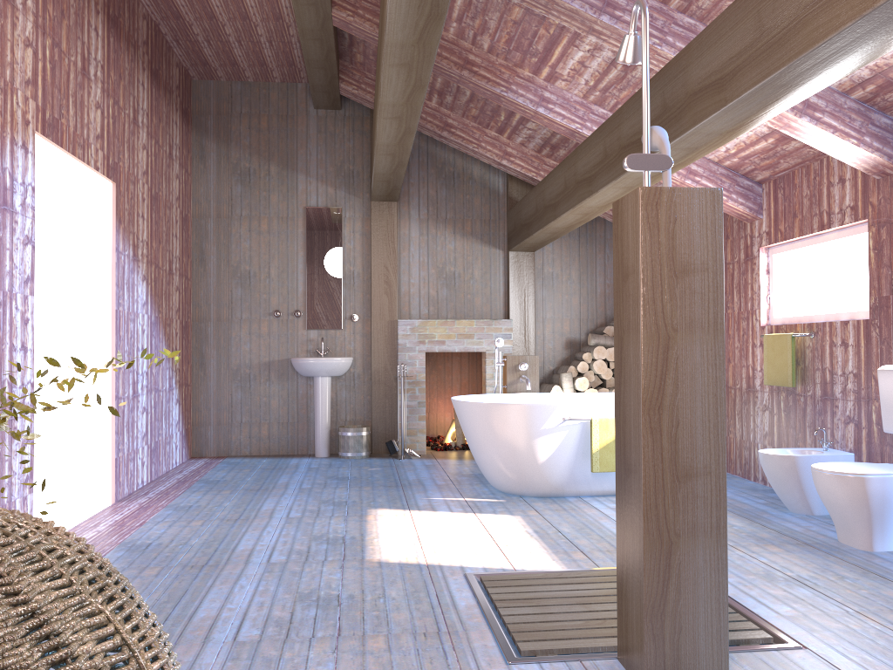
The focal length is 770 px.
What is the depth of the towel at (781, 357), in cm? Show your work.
Opposite edges: (779, 333), (780, 386)
True size ≈ 36.4 cm
Apparent size = √((780 − 779)² + (386 − 333)²) = 53 px
Depth = focal length × true size ÷ apparent size = 770 × 36.4 ÷ 53 = 528.8 cm
